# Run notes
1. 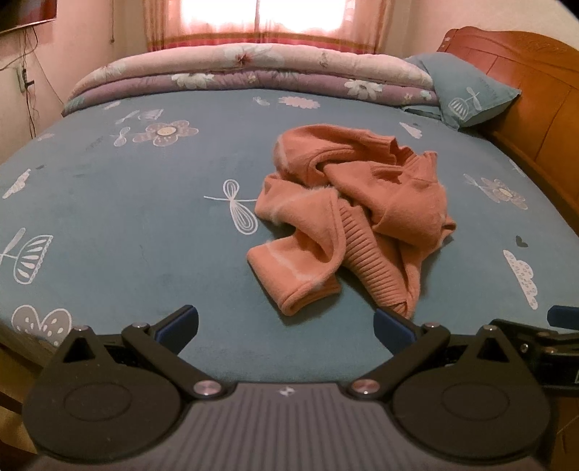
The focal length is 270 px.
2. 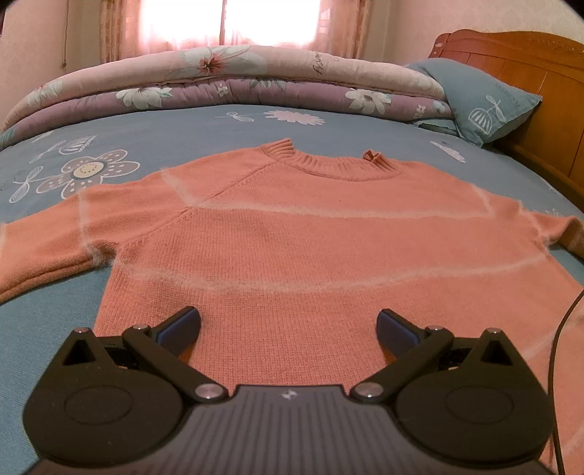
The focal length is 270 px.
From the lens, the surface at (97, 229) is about 7.0 inches away.
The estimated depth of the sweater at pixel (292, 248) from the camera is 7.7 inches.
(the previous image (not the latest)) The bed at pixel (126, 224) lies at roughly 13.9 inches from the camera.
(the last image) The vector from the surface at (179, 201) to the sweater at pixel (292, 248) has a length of 4.4 inches.
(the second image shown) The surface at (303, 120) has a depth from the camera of 23.3 inches.
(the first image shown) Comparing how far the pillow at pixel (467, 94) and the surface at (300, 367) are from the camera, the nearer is the surface at (300, 367).
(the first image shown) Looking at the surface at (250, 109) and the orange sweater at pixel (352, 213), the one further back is the surface at (250, 109).
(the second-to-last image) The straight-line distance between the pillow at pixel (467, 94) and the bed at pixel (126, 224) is 49.6 inches.
